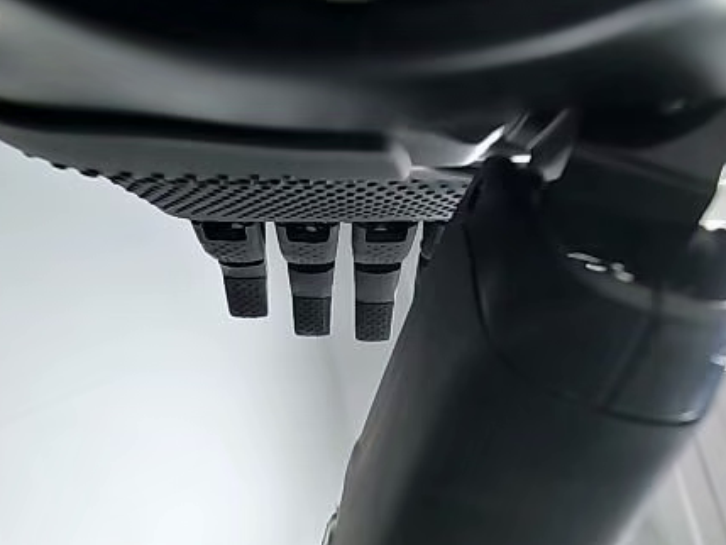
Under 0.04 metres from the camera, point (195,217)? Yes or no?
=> no
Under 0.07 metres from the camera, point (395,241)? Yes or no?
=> no
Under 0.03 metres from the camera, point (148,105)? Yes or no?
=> no
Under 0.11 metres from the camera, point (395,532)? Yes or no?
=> yes
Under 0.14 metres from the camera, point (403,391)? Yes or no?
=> yes
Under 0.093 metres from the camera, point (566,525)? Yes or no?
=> yes
